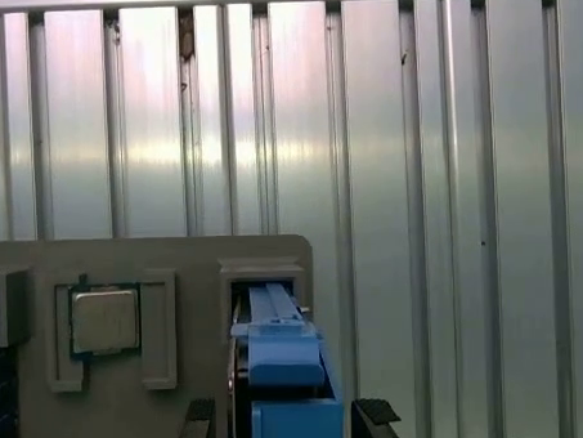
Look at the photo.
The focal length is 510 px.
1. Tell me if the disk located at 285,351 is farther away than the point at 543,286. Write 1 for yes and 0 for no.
0
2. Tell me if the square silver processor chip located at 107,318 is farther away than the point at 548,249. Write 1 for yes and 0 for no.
0
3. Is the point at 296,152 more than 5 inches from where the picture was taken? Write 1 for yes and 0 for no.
1
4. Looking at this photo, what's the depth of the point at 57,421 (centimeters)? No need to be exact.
26 centimeters
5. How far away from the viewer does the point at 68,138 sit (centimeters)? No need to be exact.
26 centimeters
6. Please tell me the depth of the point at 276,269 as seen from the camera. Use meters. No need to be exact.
0.23 meters
